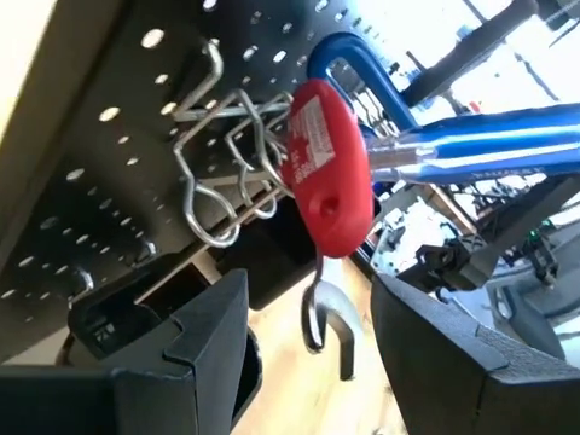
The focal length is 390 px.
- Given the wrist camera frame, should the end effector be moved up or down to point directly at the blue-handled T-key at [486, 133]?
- Up.
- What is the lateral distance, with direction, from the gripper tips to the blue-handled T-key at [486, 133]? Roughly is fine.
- Right: 6 centimeters.
